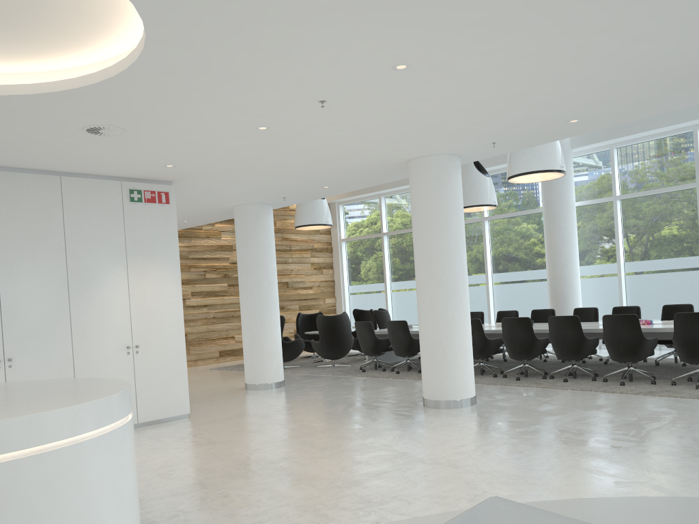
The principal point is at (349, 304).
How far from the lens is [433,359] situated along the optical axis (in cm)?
743

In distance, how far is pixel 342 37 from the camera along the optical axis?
153 inches

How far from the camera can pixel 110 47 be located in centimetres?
430

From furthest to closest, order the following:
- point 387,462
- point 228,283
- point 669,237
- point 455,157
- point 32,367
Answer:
point 228,283 → point 669,237 → point 455,157 → point 32,367 → point 387,462

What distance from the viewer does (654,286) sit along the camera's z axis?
487 inches

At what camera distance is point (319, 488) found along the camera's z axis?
4.58 meters

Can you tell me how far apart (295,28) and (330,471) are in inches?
132

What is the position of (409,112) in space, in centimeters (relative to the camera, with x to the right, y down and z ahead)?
(55, -177, 558)

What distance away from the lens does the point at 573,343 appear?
28.6 feet

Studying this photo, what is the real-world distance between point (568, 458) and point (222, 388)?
689cm

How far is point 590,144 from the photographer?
41.3ft

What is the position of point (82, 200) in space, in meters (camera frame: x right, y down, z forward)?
(-3.13, -1.22, 7.12)

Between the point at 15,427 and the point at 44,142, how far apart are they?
13.1ft

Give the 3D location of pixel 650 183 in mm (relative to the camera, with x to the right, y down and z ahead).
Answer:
(6118, -2444, 12318)

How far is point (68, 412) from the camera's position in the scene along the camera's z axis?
291 cm

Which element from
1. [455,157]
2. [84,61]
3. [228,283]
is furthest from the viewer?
[228,283]

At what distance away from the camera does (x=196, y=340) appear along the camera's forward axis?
14922 mm

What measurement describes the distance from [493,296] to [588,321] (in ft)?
13.3

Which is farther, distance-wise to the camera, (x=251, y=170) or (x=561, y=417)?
(x=251, y=170)

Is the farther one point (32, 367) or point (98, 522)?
point (32, 367)

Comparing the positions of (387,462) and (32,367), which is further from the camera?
(32,367)

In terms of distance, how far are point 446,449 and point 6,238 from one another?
16.8 feet

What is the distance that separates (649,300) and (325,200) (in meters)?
7.20
